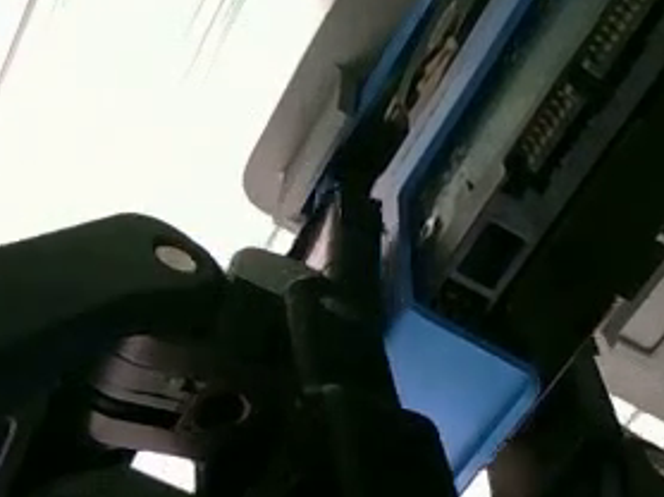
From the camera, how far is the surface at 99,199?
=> roughly 11 inches
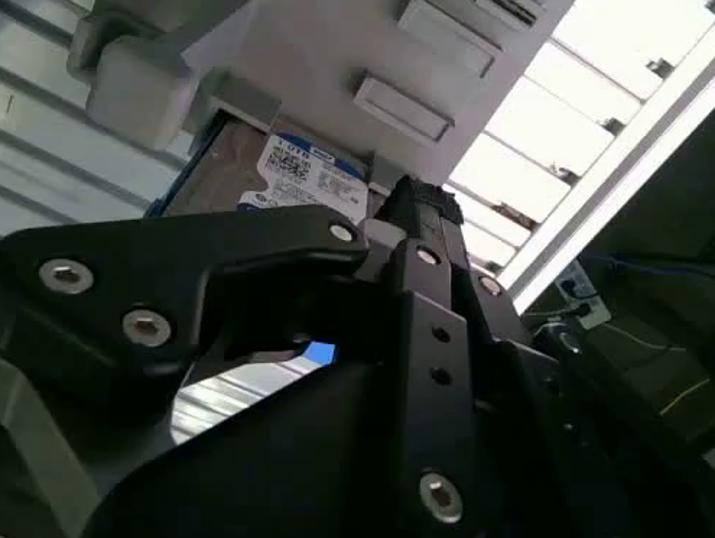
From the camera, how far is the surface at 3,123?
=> roughly 14 inches
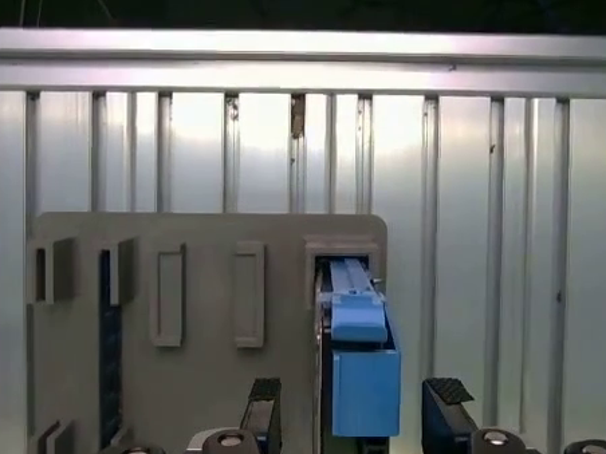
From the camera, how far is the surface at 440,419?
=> roughly 5 inches
